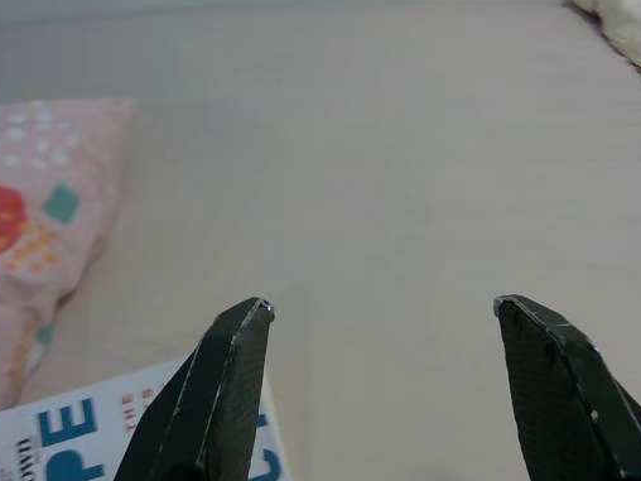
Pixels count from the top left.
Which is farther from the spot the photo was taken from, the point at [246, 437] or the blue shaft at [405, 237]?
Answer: No blue shaft in view.
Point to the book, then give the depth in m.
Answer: [56, 463], 0.363 m
